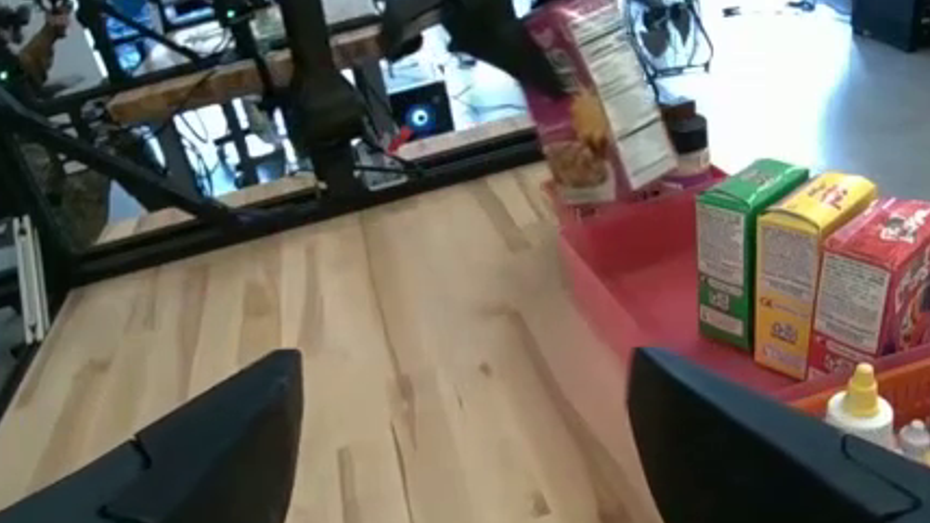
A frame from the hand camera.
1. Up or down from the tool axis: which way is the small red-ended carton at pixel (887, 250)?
down
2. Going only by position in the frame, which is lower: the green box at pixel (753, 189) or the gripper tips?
the gripper tips
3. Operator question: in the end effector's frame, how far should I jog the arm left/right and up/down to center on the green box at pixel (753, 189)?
0.218m right and 0.064m down
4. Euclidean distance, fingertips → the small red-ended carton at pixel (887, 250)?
0.379m
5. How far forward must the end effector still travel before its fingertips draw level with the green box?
0.366m
